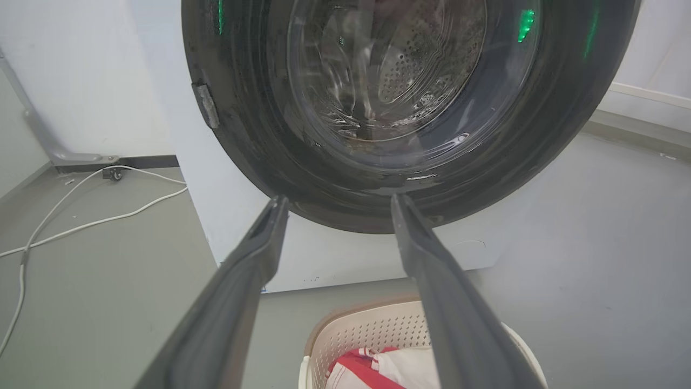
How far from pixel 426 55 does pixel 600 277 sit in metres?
0.73

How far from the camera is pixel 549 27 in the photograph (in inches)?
11.82

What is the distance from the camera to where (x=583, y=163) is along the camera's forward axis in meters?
1.10

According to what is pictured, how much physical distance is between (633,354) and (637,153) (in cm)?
116.0

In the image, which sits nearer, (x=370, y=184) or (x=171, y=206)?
(x=370, y=184)

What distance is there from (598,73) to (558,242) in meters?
0.60

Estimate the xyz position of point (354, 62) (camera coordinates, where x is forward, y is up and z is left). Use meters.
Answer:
(0.360, 0.168, -0.014)

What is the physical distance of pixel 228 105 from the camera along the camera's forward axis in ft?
0.96

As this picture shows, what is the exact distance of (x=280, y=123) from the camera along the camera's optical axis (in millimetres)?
331

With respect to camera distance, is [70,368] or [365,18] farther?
[70,368]

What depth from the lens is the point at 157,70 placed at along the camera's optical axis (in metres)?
0.29

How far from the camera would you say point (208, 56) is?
0.26 m

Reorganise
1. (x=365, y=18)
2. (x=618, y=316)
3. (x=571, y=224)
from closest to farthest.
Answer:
(x=365, y=18) < (x=618, y=316) < (x=571, y=224)

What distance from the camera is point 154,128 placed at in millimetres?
913

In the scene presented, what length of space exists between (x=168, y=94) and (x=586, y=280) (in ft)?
3.11

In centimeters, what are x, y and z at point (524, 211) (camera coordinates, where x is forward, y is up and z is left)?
(53.3, -5.2, -36.6)

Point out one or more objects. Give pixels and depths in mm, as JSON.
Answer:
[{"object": "basket", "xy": [367, 329], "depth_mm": 449}]

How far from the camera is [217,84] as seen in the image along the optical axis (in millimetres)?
279
